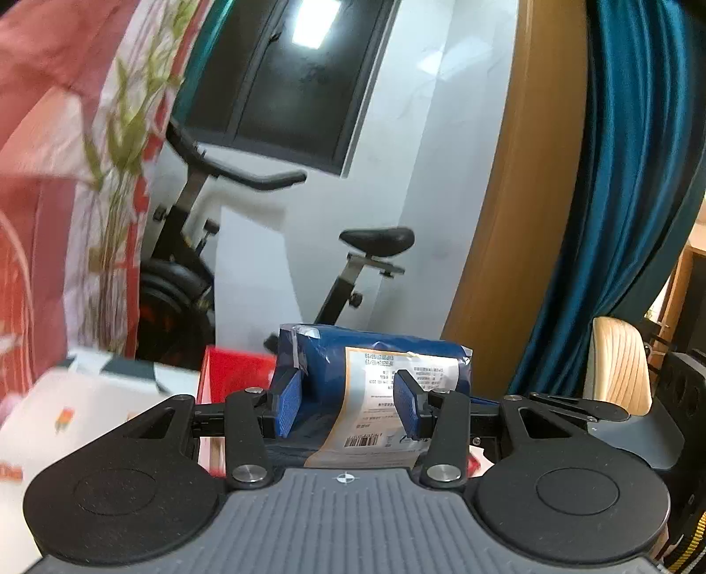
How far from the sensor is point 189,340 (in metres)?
0.983

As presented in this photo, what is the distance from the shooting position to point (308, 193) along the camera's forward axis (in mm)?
1257

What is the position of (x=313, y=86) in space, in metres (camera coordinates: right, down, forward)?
(-0.146, -0.952, 1.260)

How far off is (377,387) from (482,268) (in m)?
0.783

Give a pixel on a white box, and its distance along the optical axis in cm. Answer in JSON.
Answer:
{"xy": [88, 410], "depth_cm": 35.8}

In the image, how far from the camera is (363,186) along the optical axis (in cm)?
130.3

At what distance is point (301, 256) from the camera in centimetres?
130.7

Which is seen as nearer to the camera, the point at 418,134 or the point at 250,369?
the point at 250,369

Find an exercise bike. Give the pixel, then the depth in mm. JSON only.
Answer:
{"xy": [200, 272], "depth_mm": 965}

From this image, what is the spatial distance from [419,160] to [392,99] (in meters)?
0.296

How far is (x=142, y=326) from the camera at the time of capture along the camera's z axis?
0.932 meters

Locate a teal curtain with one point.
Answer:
[626, 176]

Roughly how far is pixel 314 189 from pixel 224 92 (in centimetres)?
64.1

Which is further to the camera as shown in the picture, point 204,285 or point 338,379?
point 204,285

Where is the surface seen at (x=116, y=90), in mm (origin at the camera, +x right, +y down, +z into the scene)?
(-411, -371, 393)

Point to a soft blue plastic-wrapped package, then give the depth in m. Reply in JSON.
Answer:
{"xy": [326, 353], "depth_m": 0.145}

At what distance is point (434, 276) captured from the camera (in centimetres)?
105.2

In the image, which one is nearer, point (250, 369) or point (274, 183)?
point (250, 369)

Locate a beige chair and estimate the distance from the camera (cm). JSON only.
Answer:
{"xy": [618, 366], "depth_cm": 58.1}

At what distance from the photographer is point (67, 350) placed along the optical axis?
0.449 meters

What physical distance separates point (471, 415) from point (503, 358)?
3.265 ft

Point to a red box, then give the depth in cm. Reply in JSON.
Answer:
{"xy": [238, 371], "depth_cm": 44.3}

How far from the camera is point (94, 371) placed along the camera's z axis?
1.465 feet
